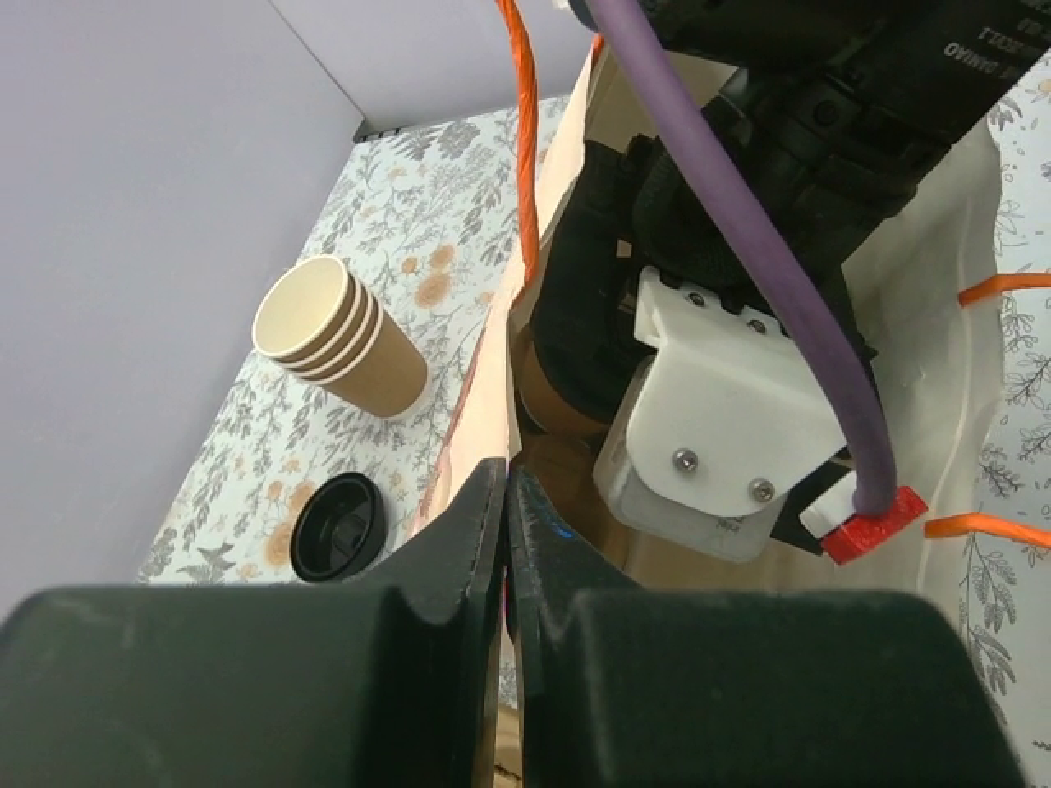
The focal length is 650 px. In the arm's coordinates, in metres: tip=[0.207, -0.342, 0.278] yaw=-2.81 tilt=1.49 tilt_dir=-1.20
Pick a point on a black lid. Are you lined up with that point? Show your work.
Black lid: at (340, 526)
Spot straight below the gripper: (728, 680)
Gap right in the image ≈ -0.279 m
Gap up in the image ≈ 0.136 m
Image right, in the arm's axes = (cos(yaw), sin(yaw)) = (cos(-2.81), sin(-2.81)) = (-0.946, -0.326)
Image up, in the arm's axes = (-sin(yaw), cos(yaw)) = (0.326, -0.946)
Move = gap right × image right + gap up × image up = -0.279 × (-0.946, -0.326) + 0.136 × (0.326, -0.946) = (0.308, -0.038) m
New position = tip + move = (0.207, -0.342) + (0.308, -0.038) = (0.515, -0.380) m
Distance to move = √(0.308² + (-0.038)²) = 0.310 m
Lined up (within 0.02 m)? 0.310 ≥ 0.02, so no
